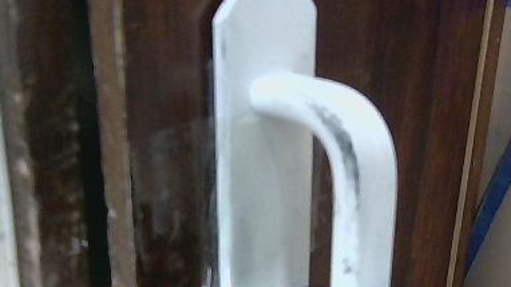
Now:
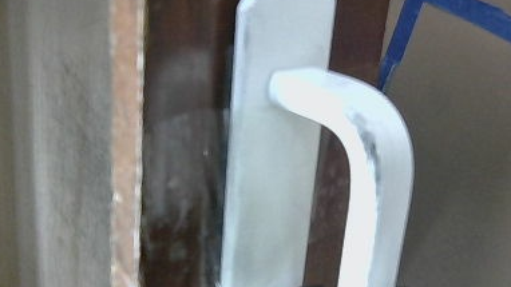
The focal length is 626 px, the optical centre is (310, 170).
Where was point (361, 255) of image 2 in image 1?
moved
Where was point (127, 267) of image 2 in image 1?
moved
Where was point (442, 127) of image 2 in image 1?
out of view
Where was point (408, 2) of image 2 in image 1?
out of view
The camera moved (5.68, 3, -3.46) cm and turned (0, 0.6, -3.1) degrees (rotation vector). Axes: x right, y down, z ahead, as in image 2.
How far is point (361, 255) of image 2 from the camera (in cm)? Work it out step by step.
In image 1: it moved, so can't triangulate
Depth by eye ≈ 12.2 cm
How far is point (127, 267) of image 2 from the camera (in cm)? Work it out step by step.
In image 1: it moved, so can't triangulate
Depth by eye ≈ 12.6 cm
